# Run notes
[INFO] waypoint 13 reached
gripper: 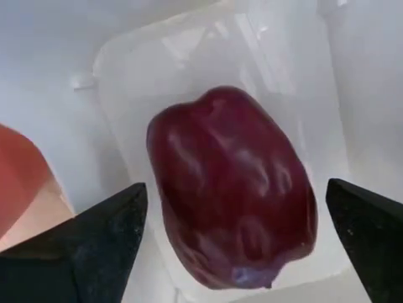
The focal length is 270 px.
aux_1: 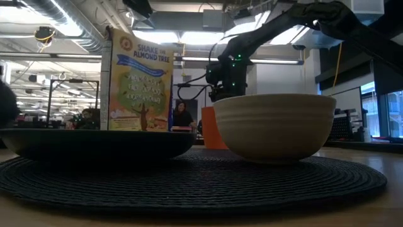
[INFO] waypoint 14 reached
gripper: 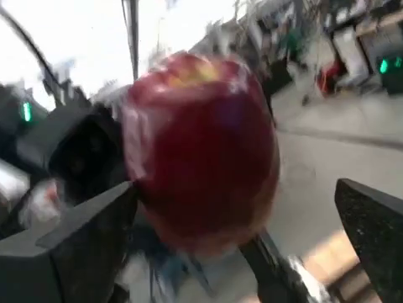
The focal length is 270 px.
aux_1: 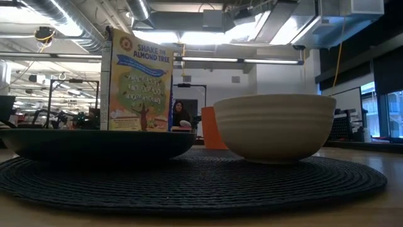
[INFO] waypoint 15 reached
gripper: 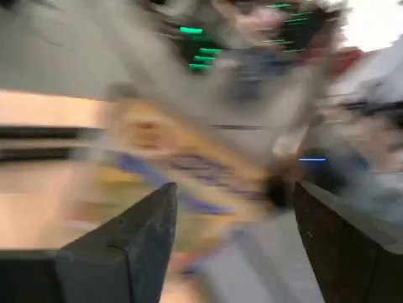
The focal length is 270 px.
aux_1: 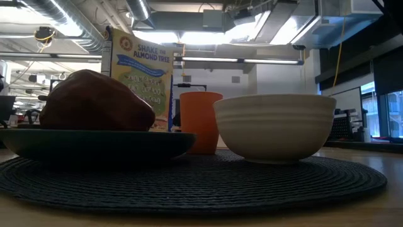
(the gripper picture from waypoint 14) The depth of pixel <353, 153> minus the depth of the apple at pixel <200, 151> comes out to 2604 millimetres.
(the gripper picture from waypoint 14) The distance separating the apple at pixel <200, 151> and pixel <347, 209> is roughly 58 millimetres.
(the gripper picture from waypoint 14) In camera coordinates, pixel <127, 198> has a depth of 99 millimetres.
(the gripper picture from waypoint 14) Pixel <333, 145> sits 3084 millimetres from the camera.
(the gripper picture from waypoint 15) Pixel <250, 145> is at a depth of 3144 millimetres.
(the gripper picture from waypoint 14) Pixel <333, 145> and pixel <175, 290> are 2261 millimetres apart.
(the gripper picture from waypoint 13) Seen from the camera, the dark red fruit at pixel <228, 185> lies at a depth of 98 millimetres.
